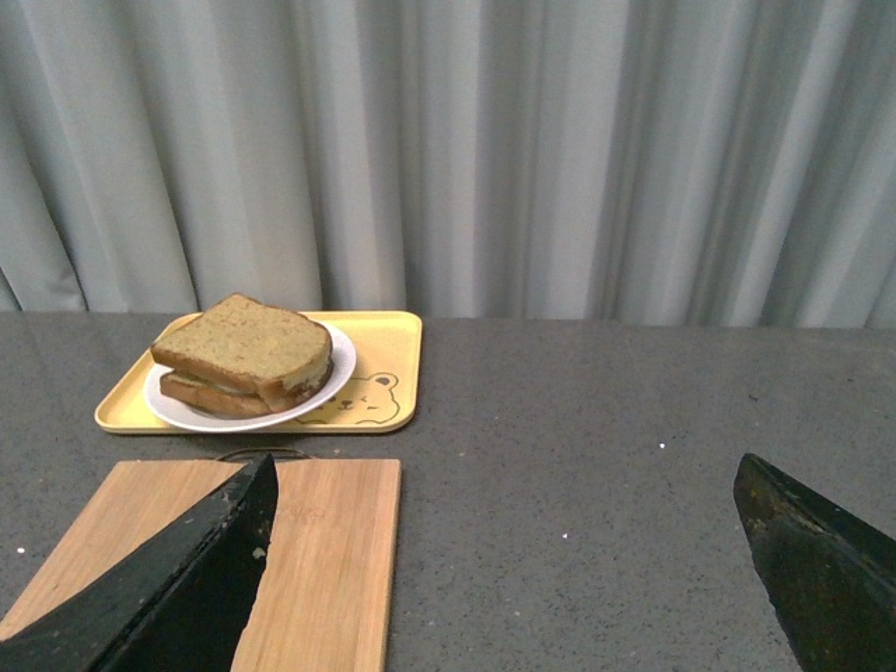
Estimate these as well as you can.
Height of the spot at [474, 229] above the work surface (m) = 0.12
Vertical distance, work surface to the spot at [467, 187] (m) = 0.17
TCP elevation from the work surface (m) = 0.27
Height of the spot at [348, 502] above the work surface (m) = 0.02
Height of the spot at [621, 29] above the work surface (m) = 0.33
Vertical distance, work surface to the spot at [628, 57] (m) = 0.31
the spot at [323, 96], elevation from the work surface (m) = 0.27
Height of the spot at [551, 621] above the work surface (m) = 0.00
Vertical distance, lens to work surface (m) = 0.34
